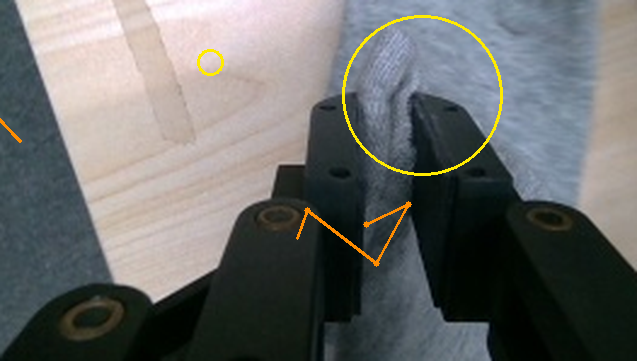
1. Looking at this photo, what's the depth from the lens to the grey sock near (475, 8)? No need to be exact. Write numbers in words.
one hundred thirty-six millimetres
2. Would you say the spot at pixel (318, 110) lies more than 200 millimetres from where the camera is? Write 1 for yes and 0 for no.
0
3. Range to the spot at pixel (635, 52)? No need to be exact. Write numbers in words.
one hundred forty-five millimetres
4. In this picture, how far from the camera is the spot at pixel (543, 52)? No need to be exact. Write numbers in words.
one hundred thirty-seven millimetres
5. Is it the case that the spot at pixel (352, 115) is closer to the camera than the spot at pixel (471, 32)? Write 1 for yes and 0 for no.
1
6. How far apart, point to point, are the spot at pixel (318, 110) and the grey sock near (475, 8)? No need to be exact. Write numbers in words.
sixty-two millimetres
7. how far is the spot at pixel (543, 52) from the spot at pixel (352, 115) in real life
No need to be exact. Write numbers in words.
sixty-eight millimetres
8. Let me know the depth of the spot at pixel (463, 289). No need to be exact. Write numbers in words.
eighty-six millimetres
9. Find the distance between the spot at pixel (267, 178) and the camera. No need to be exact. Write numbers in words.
one hundred fifty-three millimetres
